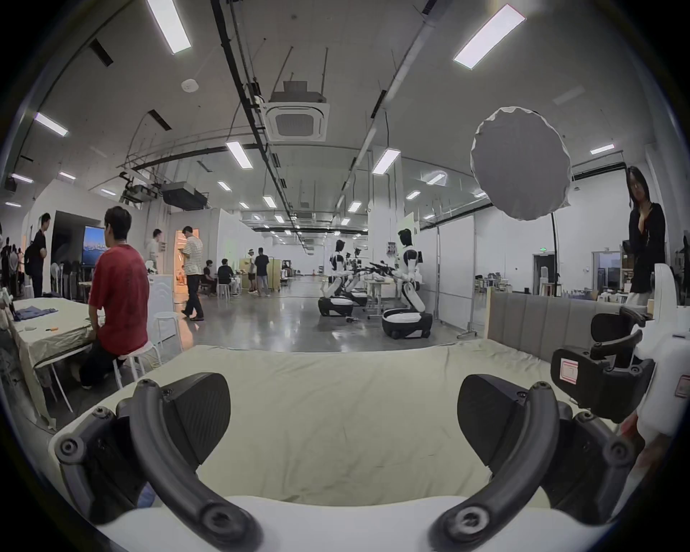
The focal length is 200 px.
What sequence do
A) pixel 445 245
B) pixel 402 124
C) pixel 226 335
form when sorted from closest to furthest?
pixel 226 335 → pixel 445 245 → pixel 402 124

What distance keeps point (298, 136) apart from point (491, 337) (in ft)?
12.92

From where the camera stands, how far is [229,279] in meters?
5.72

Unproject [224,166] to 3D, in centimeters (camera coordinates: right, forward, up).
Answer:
(-473.4, 635.7, 435.5)

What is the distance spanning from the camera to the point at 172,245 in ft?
18.58

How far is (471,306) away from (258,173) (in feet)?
26.44

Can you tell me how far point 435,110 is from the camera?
384.9 cm

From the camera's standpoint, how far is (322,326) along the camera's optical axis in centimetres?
346.5

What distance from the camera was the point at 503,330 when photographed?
3.545 ft

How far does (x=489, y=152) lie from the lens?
1.10 m

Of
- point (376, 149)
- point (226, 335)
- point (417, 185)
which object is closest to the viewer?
point (226, 335)

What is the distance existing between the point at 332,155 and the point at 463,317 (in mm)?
6762

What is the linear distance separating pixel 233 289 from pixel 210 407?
7352 mm

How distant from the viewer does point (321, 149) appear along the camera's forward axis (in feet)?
20.89

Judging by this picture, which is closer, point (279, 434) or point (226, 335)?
point (279, 434)

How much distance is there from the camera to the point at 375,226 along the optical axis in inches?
257.41

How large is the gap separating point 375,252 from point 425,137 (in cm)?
418.4

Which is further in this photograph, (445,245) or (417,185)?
(417,185)

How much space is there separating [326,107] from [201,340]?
12.332ft

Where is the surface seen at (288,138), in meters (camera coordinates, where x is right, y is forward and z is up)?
(-1.018, 3.046, 2.495)

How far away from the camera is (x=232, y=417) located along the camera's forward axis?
47.9 centimetres

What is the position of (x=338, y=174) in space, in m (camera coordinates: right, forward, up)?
(-0.265, 7.570, 4.146)

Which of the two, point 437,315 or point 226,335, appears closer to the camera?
point 226,335
